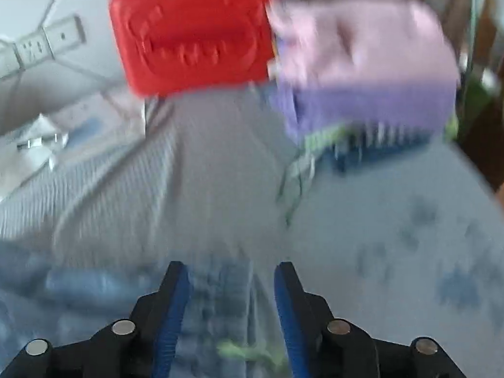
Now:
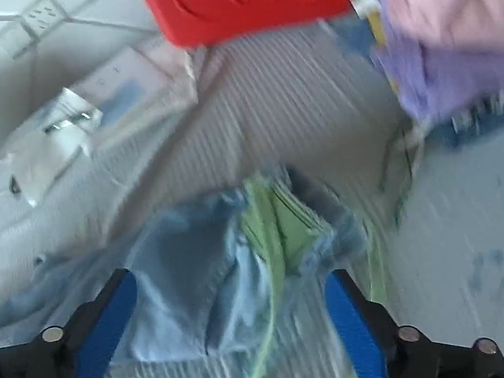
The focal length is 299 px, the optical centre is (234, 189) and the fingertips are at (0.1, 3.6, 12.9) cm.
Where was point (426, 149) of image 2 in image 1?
[316, 174]
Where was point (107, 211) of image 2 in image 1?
[62, 210]
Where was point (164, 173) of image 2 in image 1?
[112, 186]
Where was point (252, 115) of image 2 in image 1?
[186, 149]
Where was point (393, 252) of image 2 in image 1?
[283, 247]
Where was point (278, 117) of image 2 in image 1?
[206, 152]
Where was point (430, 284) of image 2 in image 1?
[316, 273]
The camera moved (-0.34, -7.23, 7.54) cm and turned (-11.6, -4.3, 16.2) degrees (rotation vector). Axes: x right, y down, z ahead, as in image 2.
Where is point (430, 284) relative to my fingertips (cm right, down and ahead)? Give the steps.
Match in image 1: (316, 273)
Lens distortion: too large to triangulate
Depth ≈ 19.6 cm
Right of the camera ≈ 16.0 cm
Down from the camera ≈ 7.7 cm
Offset = (right, down, depth) − fingertips = (16.0, 7.7, 19.6) − (0.1, 3.6, 12.9) = (15.9, 4.1, 6.7) cm
If I closed now, would that point be between the fingertips? no
